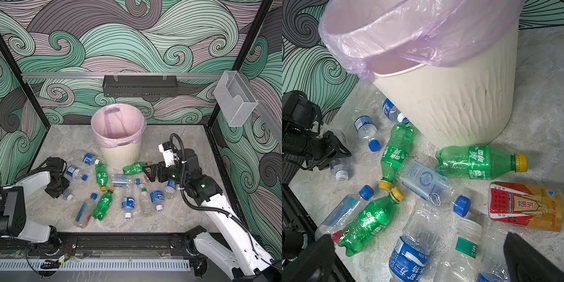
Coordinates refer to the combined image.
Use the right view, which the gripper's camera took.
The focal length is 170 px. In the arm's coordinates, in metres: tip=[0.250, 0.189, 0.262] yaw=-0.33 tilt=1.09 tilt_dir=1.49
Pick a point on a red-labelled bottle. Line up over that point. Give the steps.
Red-labelled bottle: at (529, 206)
Spot straight below the gripper: (481, 255)
Error right in the image ≈ 0.085 m
Error up in the image ≈ 0.052 m
Image right, in the arm's axes = (cos(yaw), sin(yaw)) = (cos(-0.33), sin(-0.33)) = (0.946, -0.324)
Image up, in the arm's axes = (-sin(yaw), cos(yaw)) = (0.324, 0.946)
Move = error right · image right + error up · image up = 0.085 · (0.946, -0.324) + 0.052 · (0.324, 0.946) = (0.097, 0.022) m
Target = tip + move = (0.250, 0.189) + (0.097, 0.022) = (0.347, 0.211) m
Length of the move = √(0.097² + 0.022²) = 0.099 m
Lined up to begin with (within 0.02 m)? 0.099 ≥ 0.02, so no
